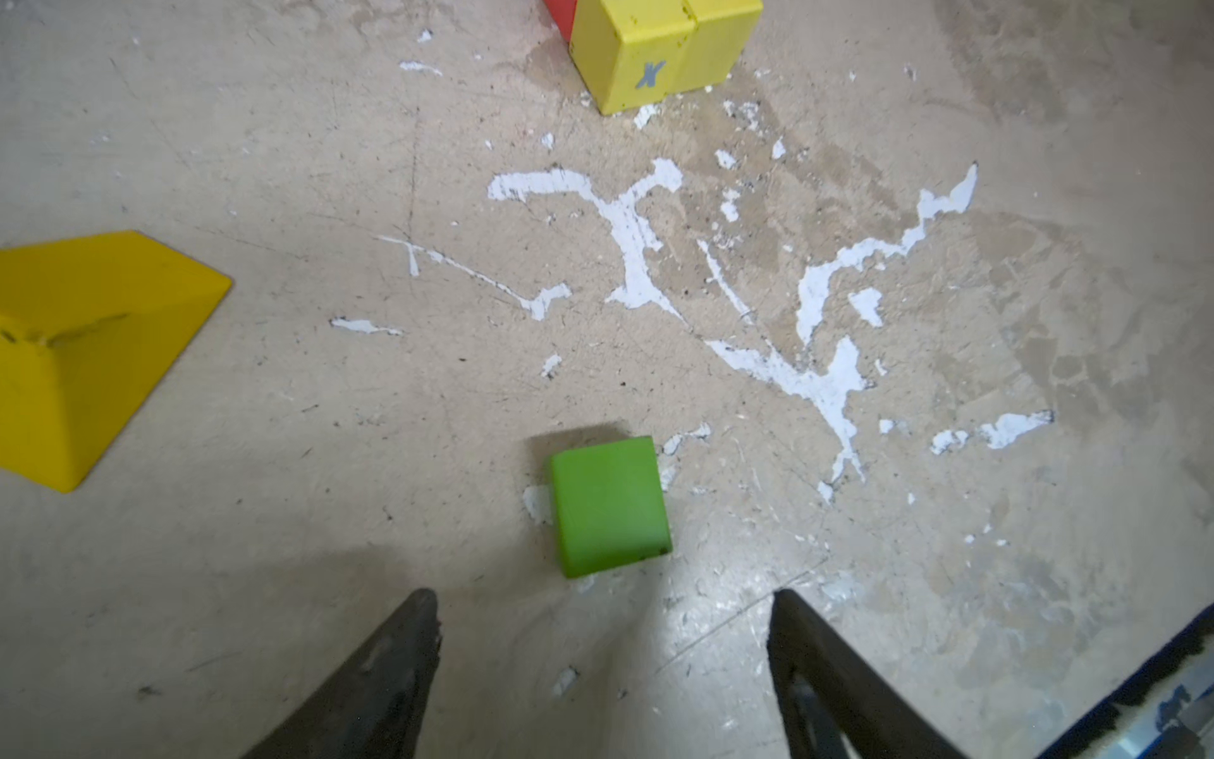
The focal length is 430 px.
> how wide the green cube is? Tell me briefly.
Just about 2.9cm.
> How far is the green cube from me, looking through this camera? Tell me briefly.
Close to 11.2cm.
